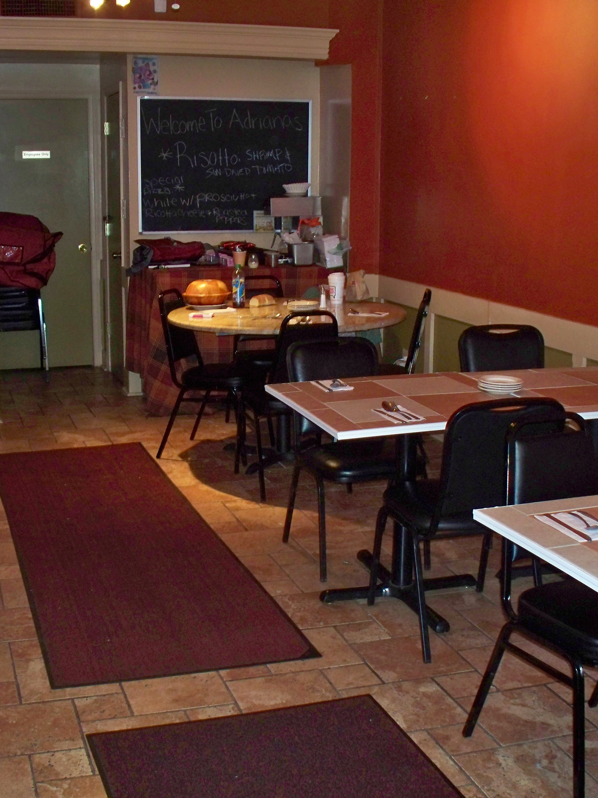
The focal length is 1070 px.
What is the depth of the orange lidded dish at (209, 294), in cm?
653.8
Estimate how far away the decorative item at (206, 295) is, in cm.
653.8
